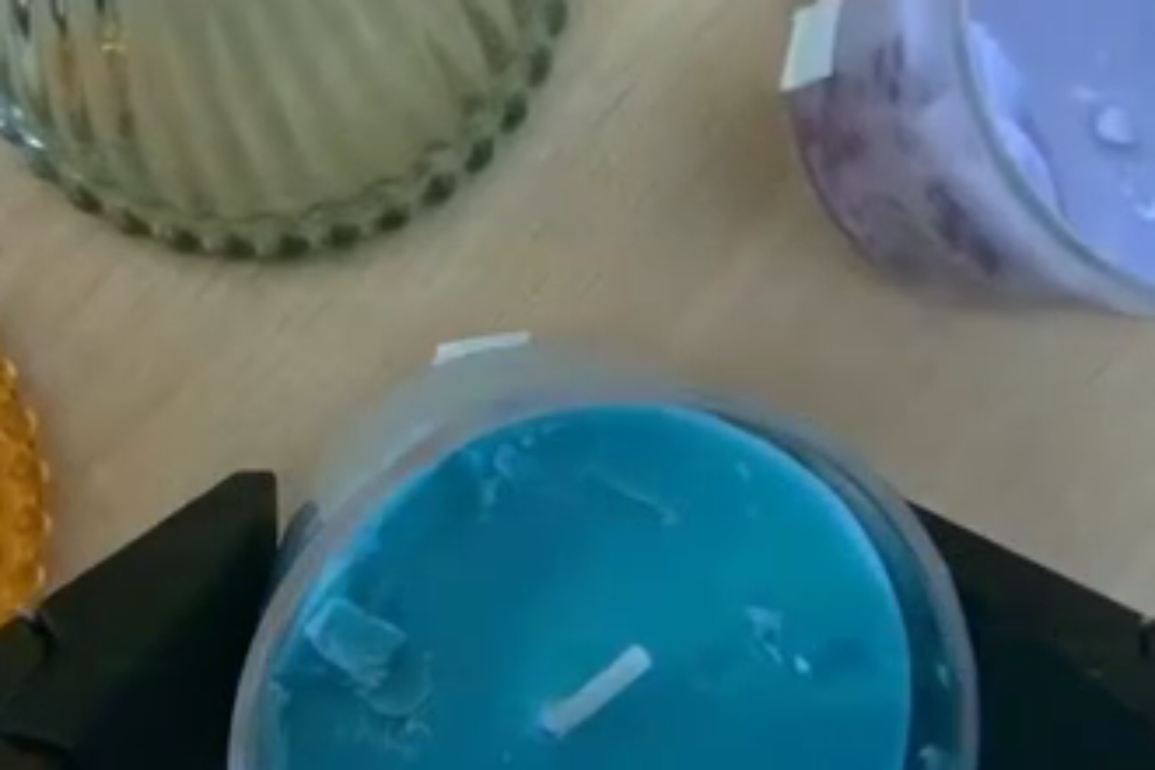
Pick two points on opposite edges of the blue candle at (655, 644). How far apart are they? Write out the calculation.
Real size ≈ 5.0 cm
Opposite edges: (253, 644), (967, 644)
Apparent size = 967 - 253 = 714 px
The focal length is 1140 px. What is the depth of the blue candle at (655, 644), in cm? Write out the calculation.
Depth = focal length × real size / apparent size = 1140 × 5.0 / 714 = 8.0 cm
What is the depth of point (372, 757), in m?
0.082
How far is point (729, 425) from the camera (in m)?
0.085
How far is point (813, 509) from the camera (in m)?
0.084
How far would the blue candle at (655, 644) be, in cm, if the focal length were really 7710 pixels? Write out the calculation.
Depth = focal length × real size / apparent size = 7710 × 5.0 / 714 = 54.0 cm
